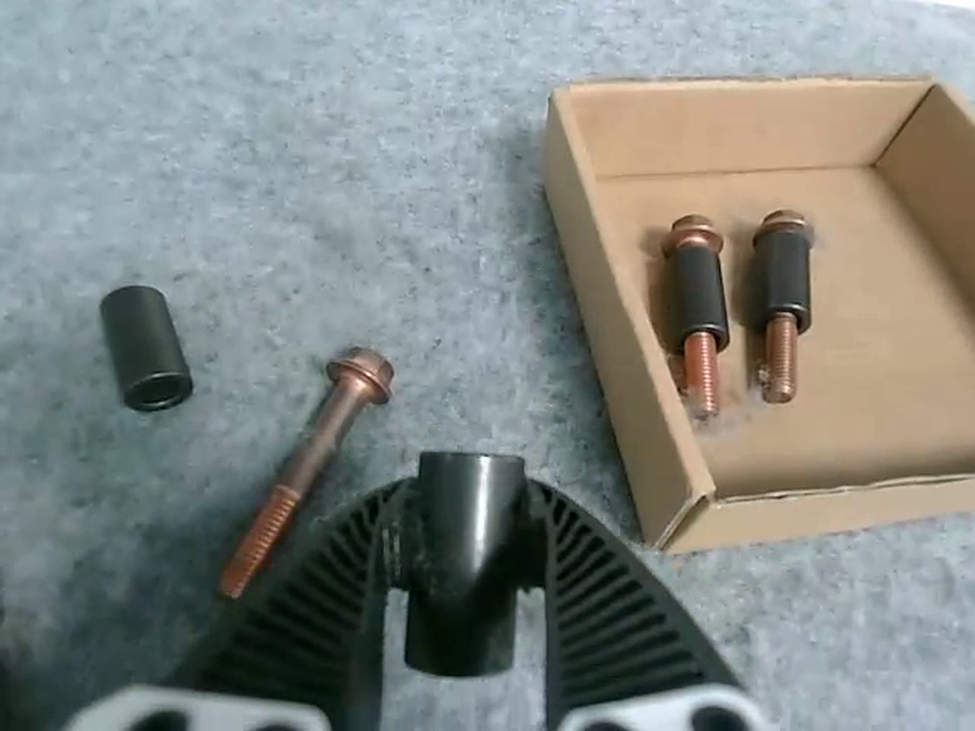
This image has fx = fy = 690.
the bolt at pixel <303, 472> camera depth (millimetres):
180
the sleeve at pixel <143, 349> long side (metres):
0.037
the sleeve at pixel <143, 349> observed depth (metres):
0.188
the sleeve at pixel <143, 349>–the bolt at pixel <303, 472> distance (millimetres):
57
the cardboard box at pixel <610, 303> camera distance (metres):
0.194
